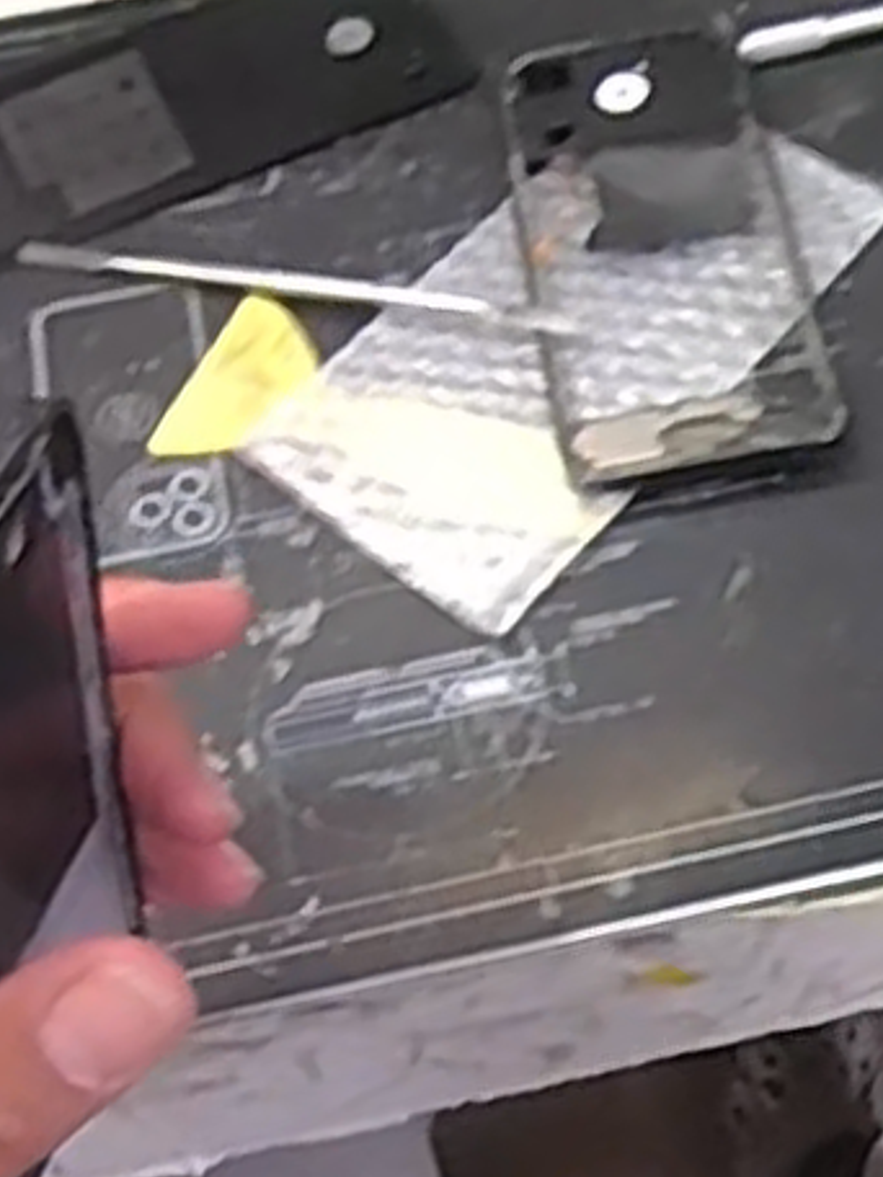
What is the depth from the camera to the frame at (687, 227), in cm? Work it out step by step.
Edge pixels: (619, 38), (709, 467)
Real size across the view ≈ 12.2 cm
Size in pixels = √((709 − 619)² + (467 − 38)²) = 438 px
Focal length ≈ 1640 px
Depth = focal length × real size ÷ size in pixels = 1640 × 12.2 ÷ 438 = 45.7 cm
